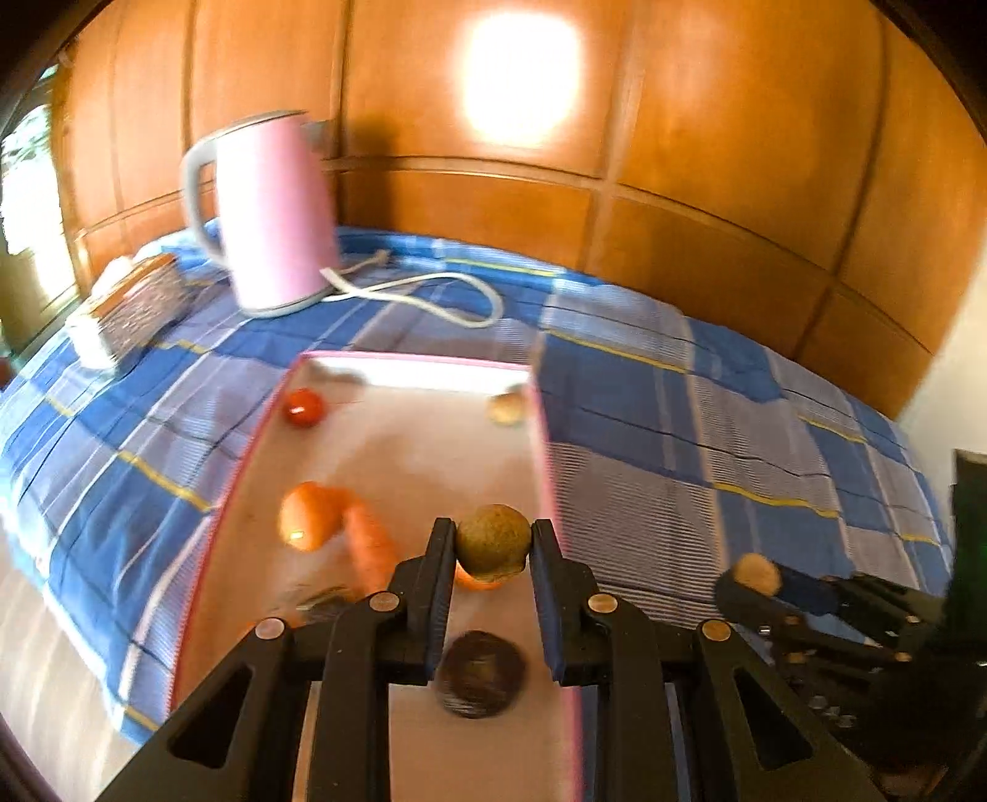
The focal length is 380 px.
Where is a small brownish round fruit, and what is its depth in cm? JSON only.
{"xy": [494, 541], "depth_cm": 10.9}
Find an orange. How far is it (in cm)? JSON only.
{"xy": [309, 516], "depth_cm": 17.8}
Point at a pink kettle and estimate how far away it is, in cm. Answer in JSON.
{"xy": [269, 210], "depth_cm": 30.1}
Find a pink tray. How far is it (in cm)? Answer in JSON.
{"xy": [468, 458], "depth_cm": 25.9}
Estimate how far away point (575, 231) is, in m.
0.453
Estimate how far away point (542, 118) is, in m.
0.353
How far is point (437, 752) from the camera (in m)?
0.128
